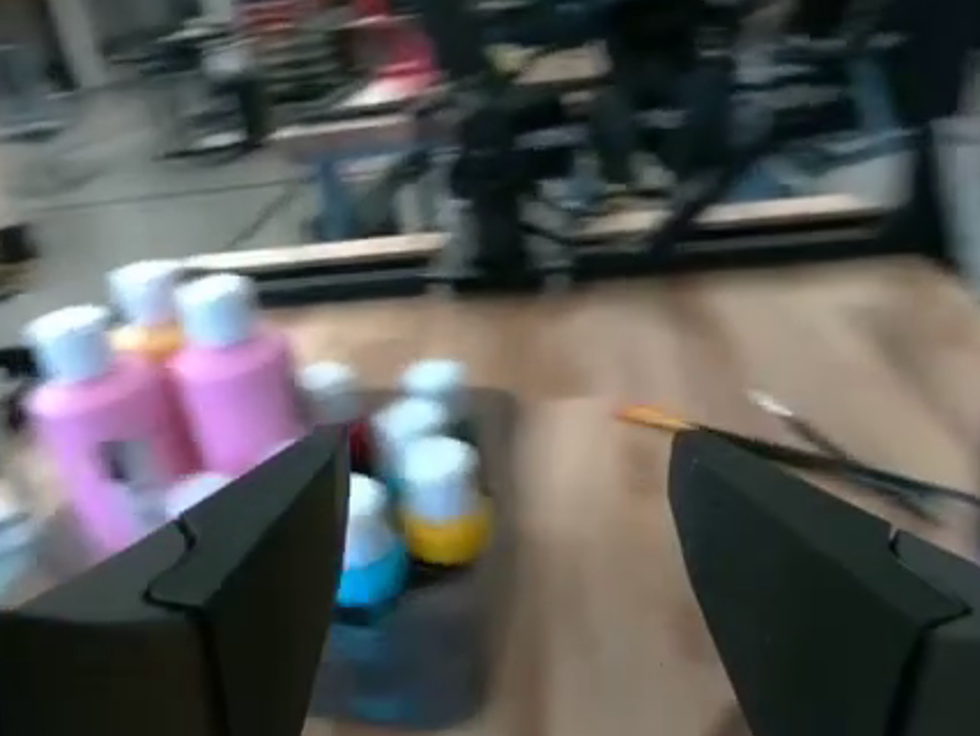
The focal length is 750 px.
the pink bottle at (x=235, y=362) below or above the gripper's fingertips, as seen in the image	above
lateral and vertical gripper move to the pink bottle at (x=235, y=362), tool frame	left by 9cm, down by 5cm
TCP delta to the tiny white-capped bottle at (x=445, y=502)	left by 1cm, down by 9cm, forward by 14cm
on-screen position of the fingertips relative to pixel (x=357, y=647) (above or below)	above
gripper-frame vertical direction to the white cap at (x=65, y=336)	down
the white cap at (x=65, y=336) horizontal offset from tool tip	left by 15cm
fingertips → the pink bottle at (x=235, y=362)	21cm
